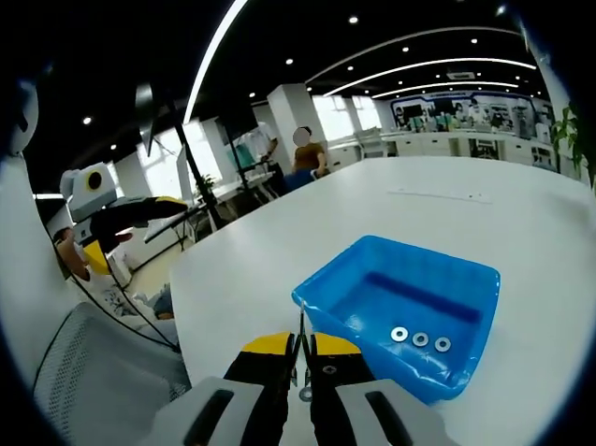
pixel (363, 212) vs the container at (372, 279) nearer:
The container at (372, 279).
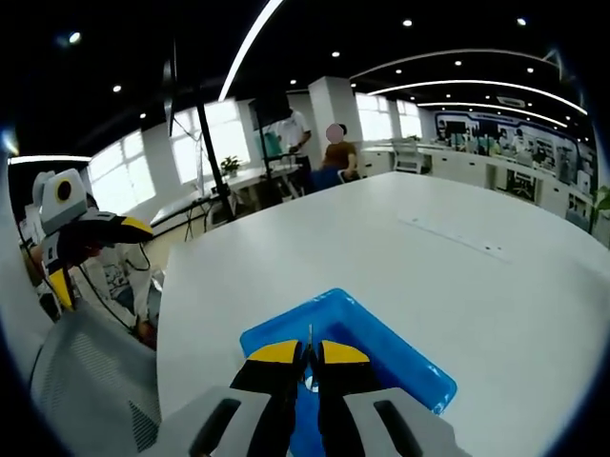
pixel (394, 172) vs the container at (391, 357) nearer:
The container at (391, 357).
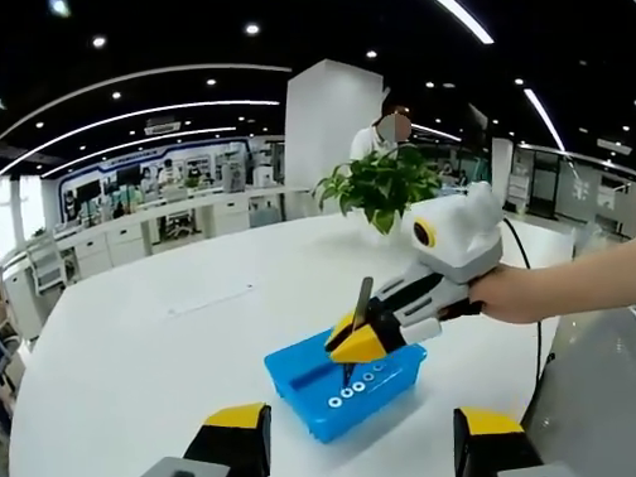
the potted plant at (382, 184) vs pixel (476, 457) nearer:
Pixel (476, 457).
